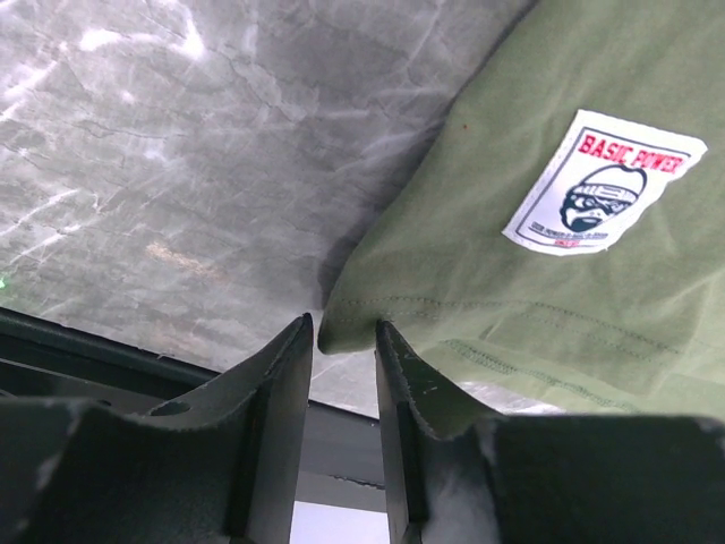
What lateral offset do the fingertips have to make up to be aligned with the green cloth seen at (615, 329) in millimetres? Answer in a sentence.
My estimate is 104 mm to the right.
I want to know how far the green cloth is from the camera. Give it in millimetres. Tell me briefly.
Estimated at 169 mm.
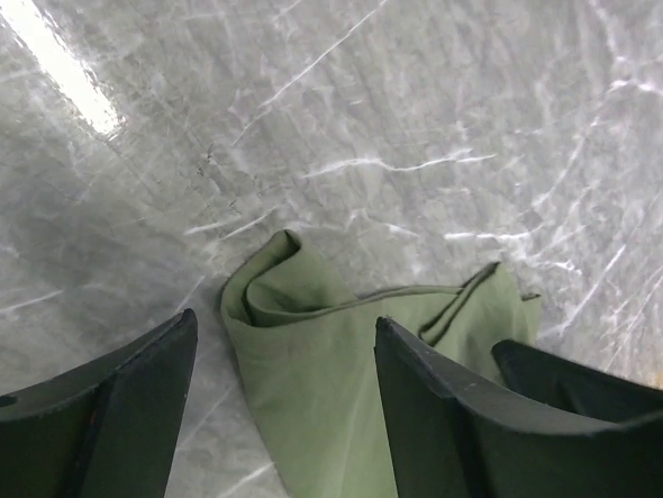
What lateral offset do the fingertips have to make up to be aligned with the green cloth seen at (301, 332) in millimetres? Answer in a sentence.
My estimate is 6 mm to the right.
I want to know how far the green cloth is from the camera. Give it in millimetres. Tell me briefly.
Estimated at 197 mm.
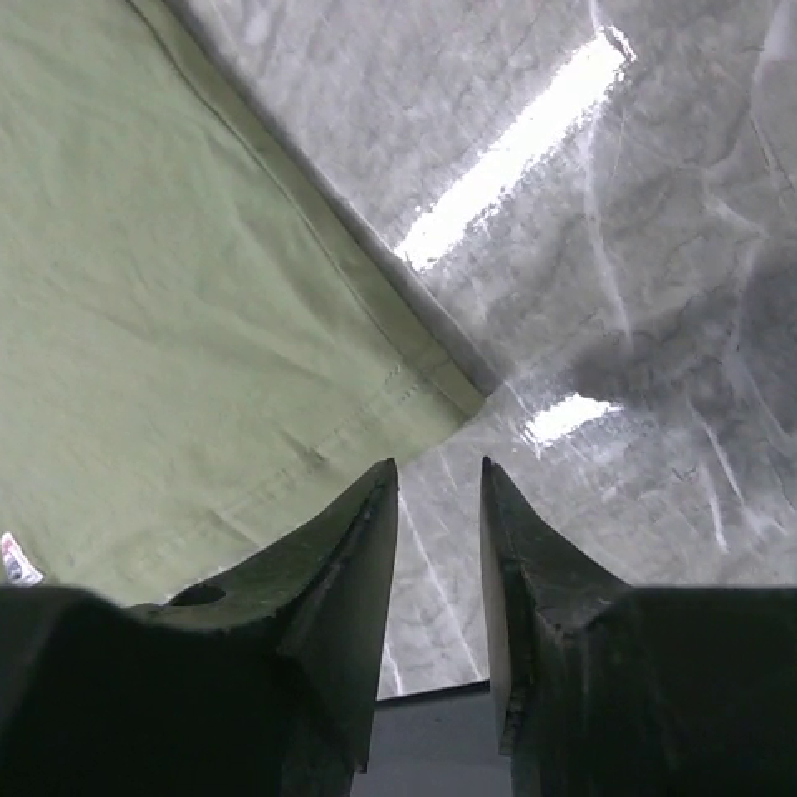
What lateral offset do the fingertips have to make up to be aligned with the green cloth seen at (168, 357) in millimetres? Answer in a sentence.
My estimate is 103 mm to the left.
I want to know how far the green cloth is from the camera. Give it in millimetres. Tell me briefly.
Estimated at 240 mm.
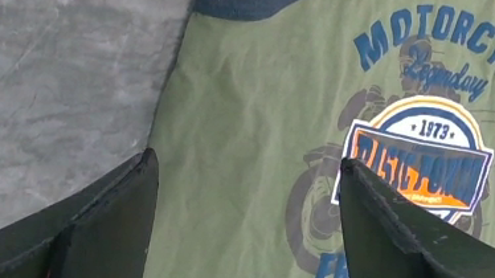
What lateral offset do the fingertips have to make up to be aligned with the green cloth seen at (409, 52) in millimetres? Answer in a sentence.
My estimate is 111 mm to the right.
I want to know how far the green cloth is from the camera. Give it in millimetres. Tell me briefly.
Estimated at 395 mm.
